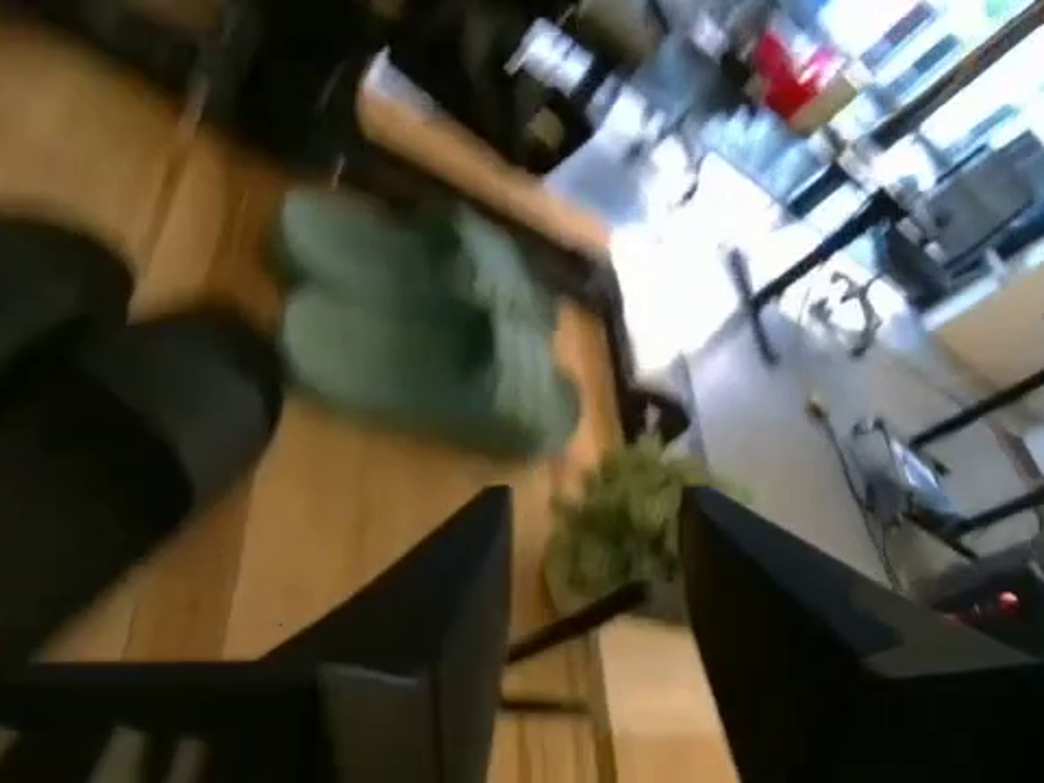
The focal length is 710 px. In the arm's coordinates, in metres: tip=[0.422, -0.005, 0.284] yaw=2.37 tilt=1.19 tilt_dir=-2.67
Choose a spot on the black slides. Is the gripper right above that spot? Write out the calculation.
Black slides: pixel (14, 420)
Where the gripper would land: below the image
Error right in the image ≈ -0.099 m
Error up in the image ≈ 0.139 m
Image right, in the arm's axes = (cos(yaw), sin(yaw)) = (cos(2.37), sin(2.37)) = (-0.717, 0.697)
Image up, in the arm's axes = (-sin(yaw), cos(yaw)) = (-0.697, -0.717)
Move = error right * image right + error up * image up = -0.099 * (-0.717, 0.697) + 0.139 * (-0.697, -0.717) = (-0.026, -0.169) m
Target = tip + move = (0.422, -0.005) + (-0.026, -0.169) = (0.396, -0.174) m
Distance to move = sqrt((-0.026)^2 + (-0.169)^2) = 0.171 m
Lined up (within 0.02 m)? 0.171 >= 0.02, so no
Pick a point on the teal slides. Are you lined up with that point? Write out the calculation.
Teal slides: pixel (429, 327)
Where the gripper would land: below the image
Error right in the image ≈ 0.098 m
Error up in the image ≈ 0.330 m
Image right, in the arm's axes = (cos(yaw), sin(yaw)) = (cos(2.37), sin(2.37)) = (-0.717, 0.697)
Image up, in the arm's axes = (-sin(yaw), cos(yaw)) = (-0.697, -0.717)
Move = error right * image right + error up * image up = 0.098 * (-0.717, 0.697) + 0.330 * (-0.697, -0.717) = (-0.300, -0.168) m
Target = tip + move = (0.422, -0.005) + (-0.300, -0.168) = (0.122, -0.173) m
Distance to move = sqrt((-0.300)^2 + (-0.168)^2) = 0.344 m
Lined up (within 0.02 m)? 0.344 >= 0.02, so no
